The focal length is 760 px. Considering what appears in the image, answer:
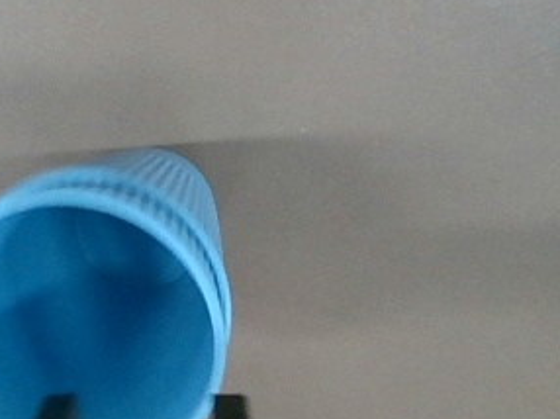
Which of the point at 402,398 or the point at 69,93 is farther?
the point at 402,398

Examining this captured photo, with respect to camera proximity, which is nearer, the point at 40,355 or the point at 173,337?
the point at 40,355

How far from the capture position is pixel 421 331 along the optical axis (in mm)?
331

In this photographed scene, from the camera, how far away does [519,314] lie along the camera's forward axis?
1.075 feet

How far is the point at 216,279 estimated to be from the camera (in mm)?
207

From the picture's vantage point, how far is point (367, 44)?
298 millimetres

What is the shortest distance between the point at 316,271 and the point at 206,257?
0.406ft

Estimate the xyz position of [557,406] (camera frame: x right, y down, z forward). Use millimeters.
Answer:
(115, 82, 339)

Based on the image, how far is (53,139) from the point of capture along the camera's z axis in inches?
12.13

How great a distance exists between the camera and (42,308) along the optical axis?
0.25 metres

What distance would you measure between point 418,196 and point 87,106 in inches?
5.50

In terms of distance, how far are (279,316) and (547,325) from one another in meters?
0.11

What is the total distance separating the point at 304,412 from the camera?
342 mm

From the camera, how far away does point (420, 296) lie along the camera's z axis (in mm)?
327

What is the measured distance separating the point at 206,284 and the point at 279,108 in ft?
0.42

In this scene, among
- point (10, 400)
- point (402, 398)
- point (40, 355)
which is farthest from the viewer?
point (402, 398)

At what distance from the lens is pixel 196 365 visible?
21.8 centimetres

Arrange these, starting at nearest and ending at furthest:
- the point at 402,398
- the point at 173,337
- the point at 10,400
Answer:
1. the point at 10,400
2. the point at 173,337
3. the point at 402,398

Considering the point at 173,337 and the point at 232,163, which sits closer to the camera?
the point at 173,337

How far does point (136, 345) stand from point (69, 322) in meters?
0.03

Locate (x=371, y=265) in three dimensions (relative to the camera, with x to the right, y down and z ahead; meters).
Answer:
(0.037, 0.023, 0.323)

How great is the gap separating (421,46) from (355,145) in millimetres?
47

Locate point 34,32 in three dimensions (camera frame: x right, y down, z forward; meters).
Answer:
(-0.100, -0.072, 0.295)
